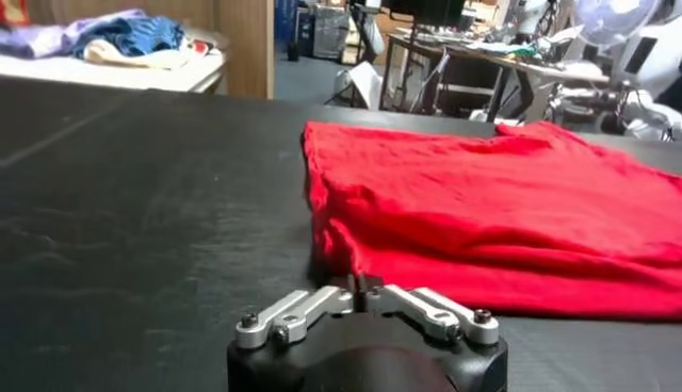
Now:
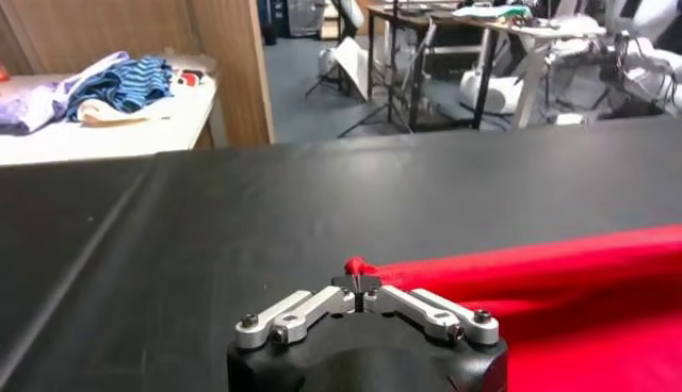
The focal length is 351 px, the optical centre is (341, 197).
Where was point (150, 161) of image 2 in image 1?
[139, 94]
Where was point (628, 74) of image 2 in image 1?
[627, 124]
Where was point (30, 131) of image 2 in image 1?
[35, 57]
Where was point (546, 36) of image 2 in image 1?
[551, 75]
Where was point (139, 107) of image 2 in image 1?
[143, 53]
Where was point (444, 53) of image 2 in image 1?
[457, 91]
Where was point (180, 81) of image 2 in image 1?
[189, 46]
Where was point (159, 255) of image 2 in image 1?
[122, 150]
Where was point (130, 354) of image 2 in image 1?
[65, 206]
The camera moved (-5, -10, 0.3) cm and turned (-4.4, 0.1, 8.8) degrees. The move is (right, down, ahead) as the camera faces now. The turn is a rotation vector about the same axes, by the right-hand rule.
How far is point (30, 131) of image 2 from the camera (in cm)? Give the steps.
Same point in image 1: (35, 57)
Lens distortion: small
Without the rotation = (35, 57) rotated by (4.4, -0.1, -8.8) degrees = (4, 75)
Parallax in y = 75 - 131 = -56 px
Pixels from centre = 75 - 197 = -122 px
Depth = (focal length * move down - pixels from centre * move ahead) / parallax = (351 * (-10) - (-122) * 0.3) / (-56) = (-3510 - (-36.6)) / (-56) = -3473.4 / (-56) = 62.0 cm
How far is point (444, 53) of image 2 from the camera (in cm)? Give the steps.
Same point in image 1: (457, 91)
Lens distortion: small
Without the rotation = (457, 91) rotated by (4.4, -0.1, -8.8) degrees = (439, 44)
Parallax in y = 44 - 53 = -9 px, too small to triangulate
Estimated depth ~ 374.5 cm
